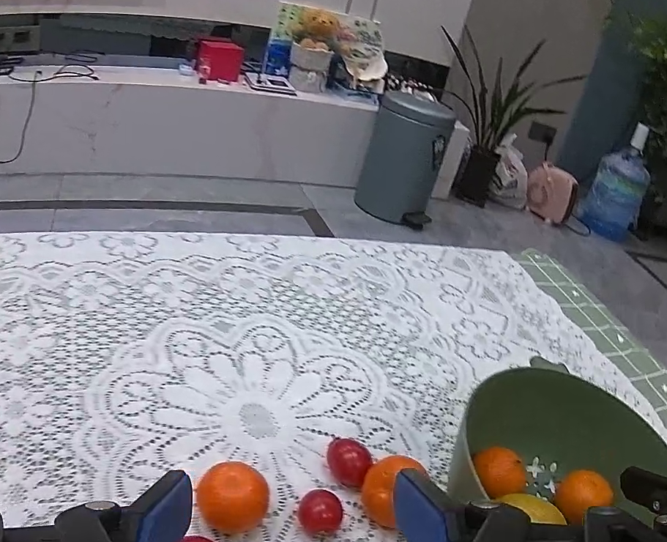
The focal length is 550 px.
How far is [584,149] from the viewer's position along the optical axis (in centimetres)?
256.6

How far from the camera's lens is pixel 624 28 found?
2219 mm

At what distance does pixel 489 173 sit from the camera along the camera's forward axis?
86.08 inches

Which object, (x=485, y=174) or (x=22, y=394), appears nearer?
(x=22, y=394)

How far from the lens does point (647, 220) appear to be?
8.407 feet

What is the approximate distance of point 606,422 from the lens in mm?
387

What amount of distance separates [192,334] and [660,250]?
113.65 inches

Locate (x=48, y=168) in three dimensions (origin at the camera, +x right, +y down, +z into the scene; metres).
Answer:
(-0.891, -0.352, 1.553)

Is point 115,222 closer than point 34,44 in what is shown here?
Yes

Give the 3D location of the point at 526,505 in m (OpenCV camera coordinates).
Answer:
(0.123, 0.140, 0.301)

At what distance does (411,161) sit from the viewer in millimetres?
1738

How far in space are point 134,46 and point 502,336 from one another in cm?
170.4

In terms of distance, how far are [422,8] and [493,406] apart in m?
1.957

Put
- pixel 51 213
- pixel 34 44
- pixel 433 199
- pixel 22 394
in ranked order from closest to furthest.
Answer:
pixel 22 394 < pixel 51 213 < pixel 34 44 < pixel 433 199

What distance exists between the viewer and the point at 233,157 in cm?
177.9

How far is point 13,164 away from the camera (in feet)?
4.906

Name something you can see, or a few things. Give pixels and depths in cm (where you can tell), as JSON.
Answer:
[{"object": "cloth", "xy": [33, 373], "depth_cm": 36.5}, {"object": "water jug", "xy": [615, 191]}, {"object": "long white shelf", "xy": [70, 119], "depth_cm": 150.4}, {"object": "grey bin", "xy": [403, 154], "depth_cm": 173.3}]

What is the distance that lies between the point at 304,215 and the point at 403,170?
0.361 meters
